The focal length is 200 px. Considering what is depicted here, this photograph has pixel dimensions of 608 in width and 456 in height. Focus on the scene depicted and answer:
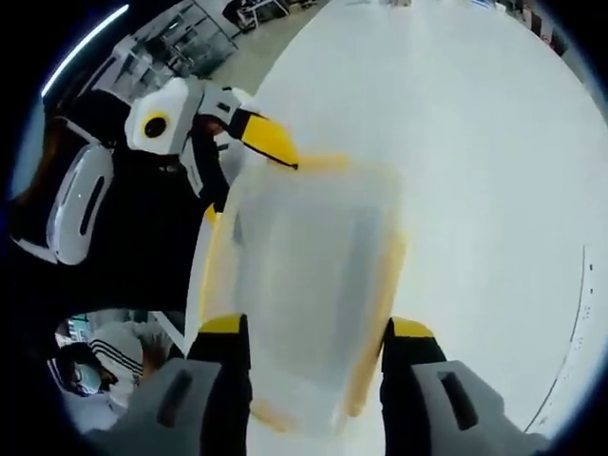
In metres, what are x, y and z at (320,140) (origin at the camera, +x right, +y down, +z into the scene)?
(0.007, -0.114, 0.235)

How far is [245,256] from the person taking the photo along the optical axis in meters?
0.232

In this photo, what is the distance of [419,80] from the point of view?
20.6 cm

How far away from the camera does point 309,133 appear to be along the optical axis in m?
0.244

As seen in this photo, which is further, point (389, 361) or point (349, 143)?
point (349, 143)

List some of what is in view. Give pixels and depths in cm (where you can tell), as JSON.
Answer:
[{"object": "striped sleeve", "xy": [114, 351]}, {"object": "box", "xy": [304, 256], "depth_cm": 20.5}]

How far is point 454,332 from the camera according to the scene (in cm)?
13.3

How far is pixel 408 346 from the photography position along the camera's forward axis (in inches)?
2.82

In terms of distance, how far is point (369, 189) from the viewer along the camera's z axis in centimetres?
19.7

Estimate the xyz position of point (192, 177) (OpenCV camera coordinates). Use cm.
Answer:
(-13.0, -5.7, 17.9)

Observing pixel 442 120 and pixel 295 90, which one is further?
pixel 295 90

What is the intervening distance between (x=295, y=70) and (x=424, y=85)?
24.8 cm

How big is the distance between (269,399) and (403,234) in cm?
24.5

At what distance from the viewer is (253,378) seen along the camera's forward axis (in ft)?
0.624

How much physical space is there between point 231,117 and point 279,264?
0.504 feet

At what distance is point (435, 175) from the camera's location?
17.4 cm

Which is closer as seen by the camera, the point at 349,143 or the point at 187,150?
the point at 187,150

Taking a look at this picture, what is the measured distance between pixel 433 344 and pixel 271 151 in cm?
14.7
